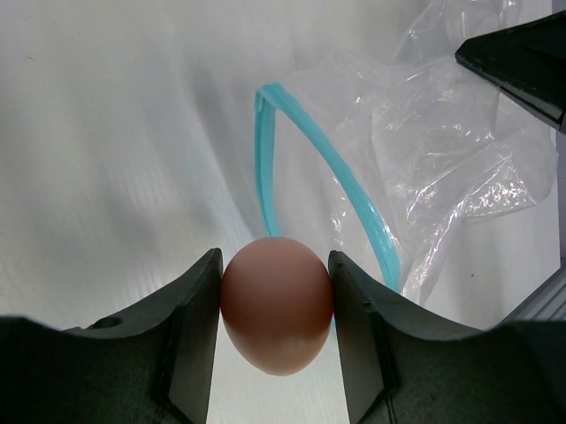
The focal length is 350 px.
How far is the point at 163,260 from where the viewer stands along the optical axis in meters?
0.203

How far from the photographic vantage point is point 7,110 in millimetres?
159

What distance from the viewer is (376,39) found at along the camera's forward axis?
284mm

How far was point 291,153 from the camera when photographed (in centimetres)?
24.7

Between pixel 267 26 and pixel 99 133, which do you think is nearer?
pixel 99 133

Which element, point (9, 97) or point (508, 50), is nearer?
point (9, 97)

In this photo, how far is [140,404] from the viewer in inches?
2.45

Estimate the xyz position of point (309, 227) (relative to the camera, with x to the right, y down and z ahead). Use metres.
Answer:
(0.019, 0.009, 0.261)

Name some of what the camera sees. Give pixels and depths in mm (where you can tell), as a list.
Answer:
- tan egg (277, 305): 119 mm
- bag (460, 177)

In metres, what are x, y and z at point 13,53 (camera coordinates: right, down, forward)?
(-0.126, -0.075, 0.159)

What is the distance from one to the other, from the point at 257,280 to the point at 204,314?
0.99 inches

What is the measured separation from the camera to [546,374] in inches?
1.28

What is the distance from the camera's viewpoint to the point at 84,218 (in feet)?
0.588

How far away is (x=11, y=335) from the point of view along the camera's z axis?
0.034 metres

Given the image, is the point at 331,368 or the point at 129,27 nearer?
the point at 129,27

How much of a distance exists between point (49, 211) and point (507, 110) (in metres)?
0.443

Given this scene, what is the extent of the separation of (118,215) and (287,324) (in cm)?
12.1
